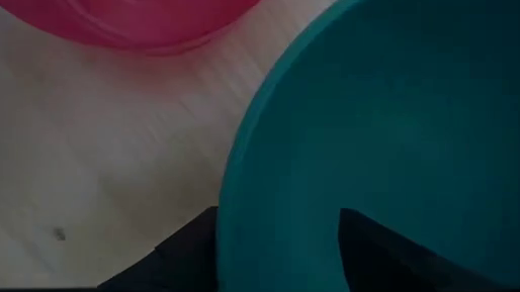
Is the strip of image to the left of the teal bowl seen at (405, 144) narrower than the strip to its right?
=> no
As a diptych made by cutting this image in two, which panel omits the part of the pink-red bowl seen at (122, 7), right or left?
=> right
